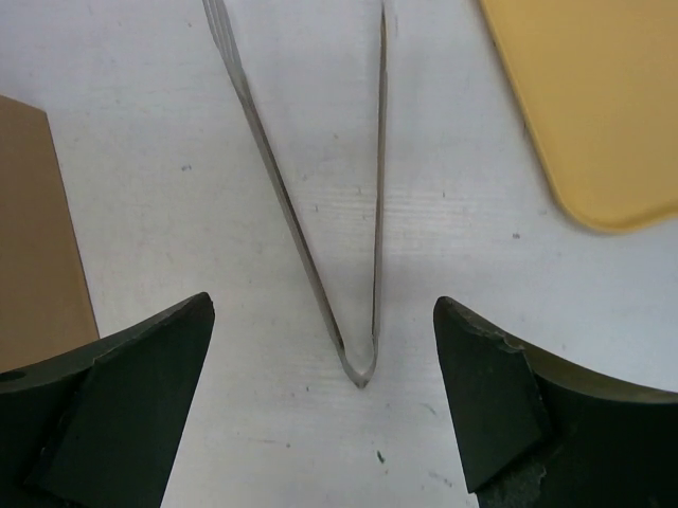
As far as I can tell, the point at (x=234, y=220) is 282 millimetres from the camera.
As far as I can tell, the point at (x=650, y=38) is 244 millimetres from the camera.
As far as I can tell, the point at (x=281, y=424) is 278 millimetres from the camera.
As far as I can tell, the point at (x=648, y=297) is 247 millimetres from the camera.
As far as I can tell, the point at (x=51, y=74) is 299 millimetres from the camera.
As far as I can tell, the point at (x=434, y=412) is 264 millimetres from the camera.
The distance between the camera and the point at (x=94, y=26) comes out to 294 millimetres.
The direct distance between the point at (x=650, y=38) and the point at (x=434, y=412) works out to 261 millimetres.
